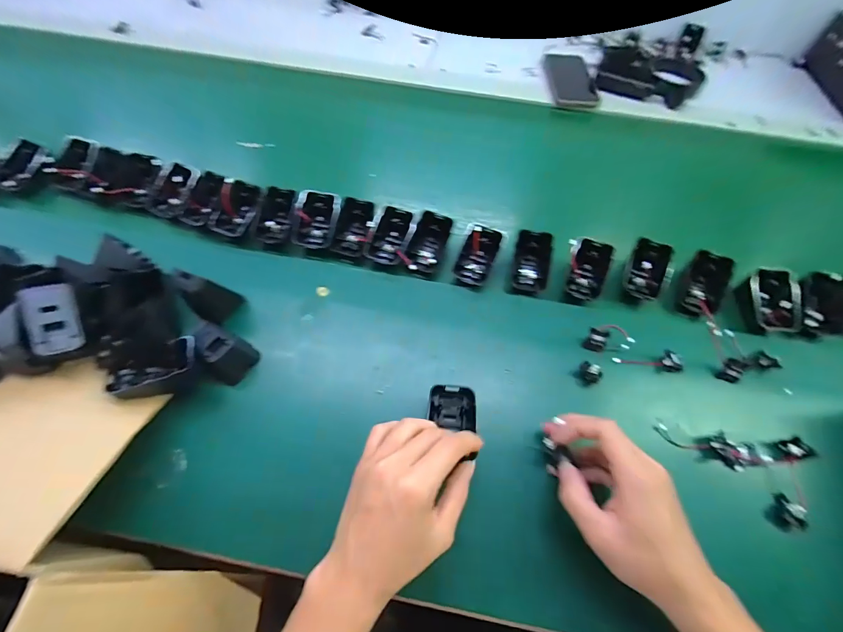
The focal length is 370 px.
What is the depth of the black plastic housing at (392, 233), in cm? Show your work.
Opposite edges: (397, 207), (381, 267)
Real size parallel to the image plane ≈ 7.5 cm
Apparent size = √((397 − 381)² + (267 − 207)²) = 62 px
Distance from the camera = focal length × real size / apparent size = 370 × 7.5 / 62 = 44.8 cm
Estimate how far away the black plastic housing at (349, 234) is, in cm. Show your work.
Opposite edges: (362, 200), (344, 261)
Real size parallel to the image plane ≈ 7.7 cm
Apparent size = √((362 − 344)² + (261 − 200)²) = 64 px
Distance from the camera = focal length × real size / apparent size = 370 × 7.7 / 64 = 44.5 cm
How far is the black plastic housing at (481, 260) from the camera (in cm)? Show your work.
Opposite edges: (488, 227), (465, 287)
Real size parallel to the image plane ≈ 7.5 cm
Apparent size = √((488 − 465)² + (287 − 227)²) = 64 px
Distance from the camera = focal length × real size / apparent size = 370 × 7.5 / 64 = 43.4 cm
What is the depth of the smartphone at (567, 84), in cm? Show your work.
Opposite edges: (543, 55), (598, 105)
Real size parallel to the image plane ≈ 13.4 cm
Apparent size = √((598 − 543)² + (105 − 55)²) = 74 px
Distance from the camera = focal length × real size / apparent size = 370 × 13.4 / 74 = 67.0 cm
